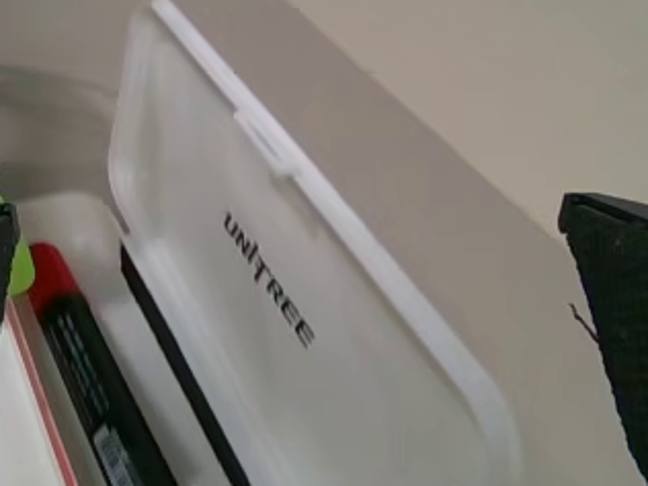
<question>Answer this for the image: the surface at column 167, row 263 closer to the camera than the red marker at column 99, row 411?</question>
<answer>no</answer>
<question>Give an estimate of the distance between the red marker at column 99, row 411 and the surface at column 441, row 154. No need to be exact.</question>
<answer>236 millimeters</answer>
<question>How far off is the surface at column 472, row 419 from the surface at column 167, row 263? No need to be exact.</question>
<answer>135 millimeters</answer>
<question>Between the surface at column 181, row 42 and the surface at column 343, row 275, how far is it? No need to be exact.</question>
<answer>98 millimeters</answer>
